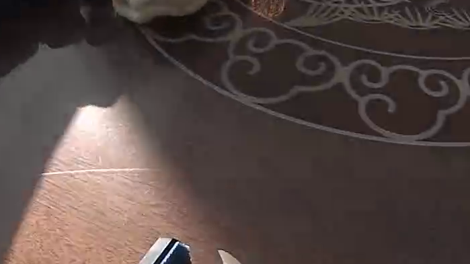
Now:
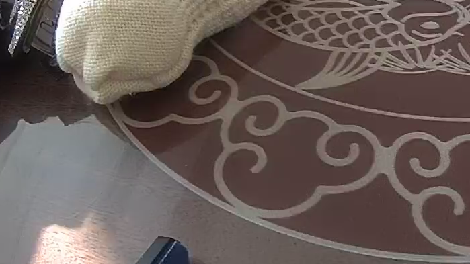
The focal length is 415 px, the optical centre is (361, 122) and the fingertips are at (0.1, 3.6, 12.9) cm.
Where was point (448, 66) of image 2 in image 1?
[396, 21]
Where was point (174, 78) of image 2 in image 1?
[196, 9]
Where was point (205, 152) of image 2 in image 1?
[215, 60]
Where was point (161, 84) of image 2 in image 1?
[186, 13]
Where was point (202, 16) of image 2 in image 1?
out of view
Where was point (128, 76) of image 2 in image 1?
[164, 3]
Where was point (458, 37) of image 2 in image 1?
[406, 3]
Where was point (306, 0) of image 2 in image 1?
out of view
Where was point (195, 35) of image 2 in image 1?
out of view
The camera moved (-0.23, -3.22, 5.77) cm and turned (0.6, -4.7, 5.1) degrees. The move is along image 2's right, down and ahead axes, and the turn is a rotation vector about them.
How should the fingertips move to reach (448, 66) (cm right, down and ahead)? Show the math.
Match in image 1: (396, 21)
Lens distortion: small
With the camera's turn undone = (396, 21) rotated by (-0.6, 4.7, -5.1) degrees = (421, 20)
Disparity in y = 20 - 66 = -46 px
Pixels from centre = 20 - 122 = -102 px
Depth = (focal length × move down - pixels from centre × move ahead) / disparity = (415 × (-3.22) - (-102) × 5.77) / (-46) = (-1336.3 - (-588.54)) / (-46) = -747.76 / (-46) = 16.3 cm
Right of the camera = (x - centre x) × depth / focal length = (448 - 361) × 16.3 / 415 = 3.4 cm
Down from the camera = (y - centre y) × depth / focal length = (66 - 122) × 16.3 / 415 = -2.2 cm
From the fingertips = (right, down, depth) - fingertips = (3.4, -2.2, 16.3) - (0.1, 3.6, 12.9) = (3.3, -5.8, 3.4) cm
Between the fingers? no
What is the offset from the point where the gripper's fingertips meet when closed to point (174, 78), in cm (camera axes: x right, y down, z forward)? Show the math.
Match in image 1: (196, 9)
Lens distortion: too large to triangulate
Depth by eye ≈ 14.3 cm
Right of the camera ≈ -7.0 cm
Down from the camera ≈ -1.7 cm
From the fingertips = (right, down, depth) - fingertips = (-7.0, -1.7, 14.3) - (0.1, 3.6, 12.9) = (-7.1, -5.3, 1.4) cm
Between the fingers? no
